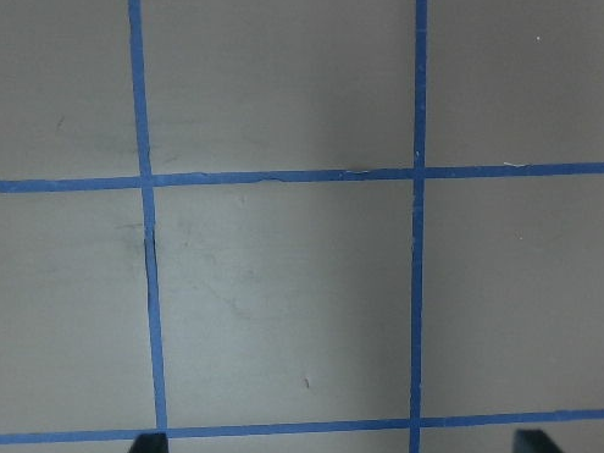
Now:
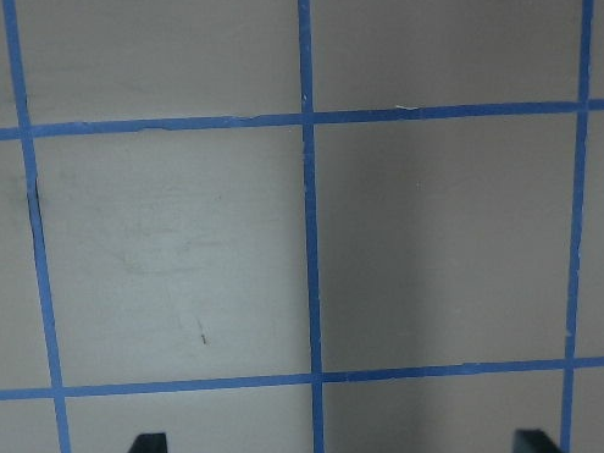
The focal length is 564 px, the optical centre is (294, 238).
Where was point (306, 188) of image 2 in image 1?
[414, 240]
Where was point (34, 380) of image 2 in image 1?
[140, 421]
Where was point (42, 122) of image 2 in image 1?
[162, 172]
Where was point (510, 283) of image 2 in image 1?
out of view
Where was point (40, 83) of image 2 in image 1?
[164, 135]
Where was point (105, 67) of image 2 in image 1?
[227, 121]
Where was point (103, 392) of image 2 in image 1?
[206, 434]
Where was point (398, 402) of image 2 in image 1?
[492, 447]
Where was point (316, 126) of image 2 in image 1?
[426, 180]
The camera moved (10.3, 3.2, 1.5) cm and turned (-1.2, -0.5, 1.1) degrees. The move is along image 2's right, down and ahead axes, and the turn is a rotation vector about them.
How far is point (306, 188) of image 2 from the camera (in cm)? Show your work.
In image 1: (414, 240)
Lens distortion: small
Without the rotation = (414, 240) rotated by (1.2, 0.5, -1.1) degrees = (419, 226)
Disparity in x = 419 - 306 = 113 px
Pixels from centre = 419 - 294 = 125 px
Depth = (focal length * move right - pixels from centre * move ahead) / disparity = (564 * 10.3 - 125 * 1.5) / 113 = (5809.2 - 187.5) / 113 = 5621.7 / 113 = 49.7 cm
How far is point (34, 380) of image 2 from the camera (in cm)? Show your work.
In image 1: (140, 421)
Lens distortion: small
Without the rotation = (140, 421) rotated by (1.2, 0.5, -1.1) degrees = (150, 410)
Disparity in x = 150 - 34 = 116 px
Pixels from centre = 150 - 294 = -144 px
Depth = (focal length * move right - pixels from centre * move ahead) / disparity = (564 * 10.3 - (-144) * 1.5) / 116 = (5809.2 - (-216)) / 116 = 6025.2 / 116 = 51.9 cm
